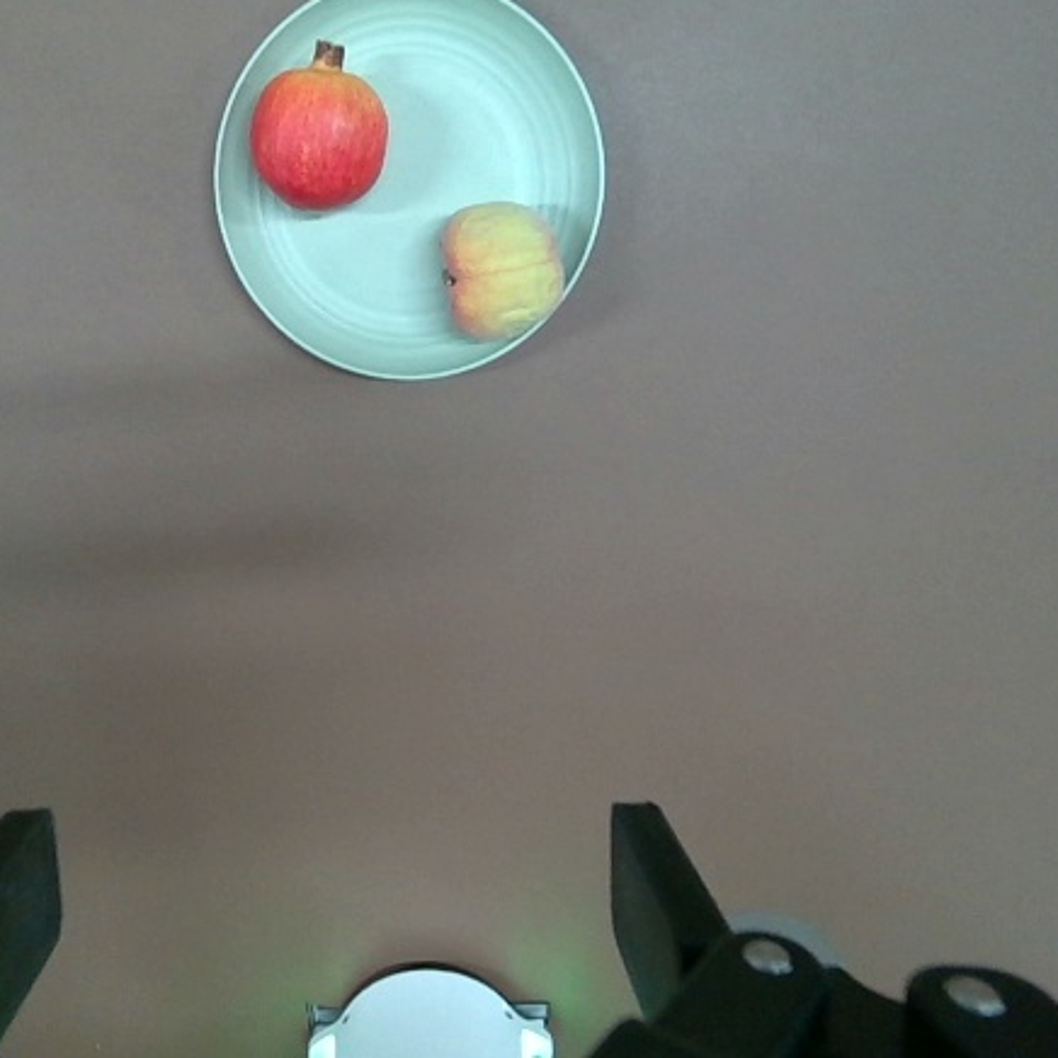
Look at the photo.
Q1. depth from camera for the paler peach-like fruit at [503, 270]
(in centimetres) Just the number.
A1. 50.8

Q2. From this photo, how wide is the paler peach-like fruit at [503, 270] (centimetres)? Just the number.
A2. 6.2

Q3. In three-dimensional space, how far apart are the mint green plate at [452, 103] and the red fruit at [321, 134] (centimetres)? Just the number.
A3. 11.2

